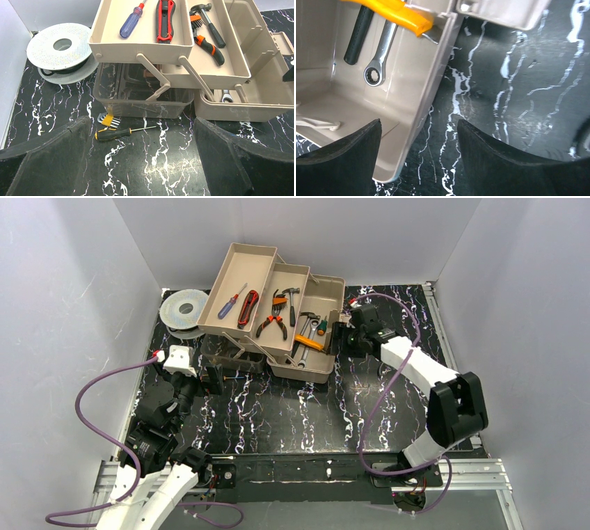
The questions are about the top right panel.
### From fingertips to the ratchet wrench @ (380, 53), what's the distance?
14.4 centimeters

